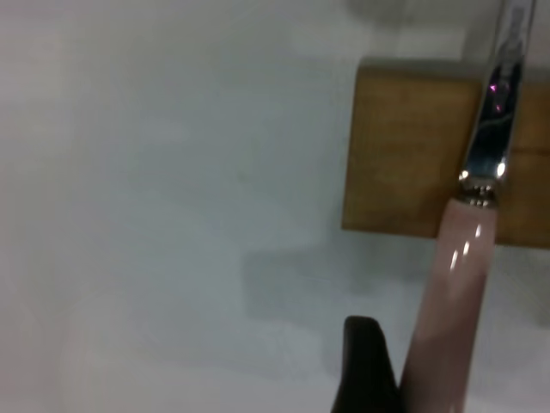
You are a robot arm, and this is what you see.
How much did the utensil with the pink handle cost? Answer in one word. Unknown
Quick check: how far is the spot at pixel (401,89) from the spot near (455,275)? The distance is about 37 millimetres.
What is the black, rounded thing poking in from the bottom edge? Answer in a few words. Probably a gripper finger
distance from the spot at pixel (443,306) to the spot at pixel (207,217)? It comes to 74 millimetres.
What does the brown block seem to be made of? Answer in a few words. Wood
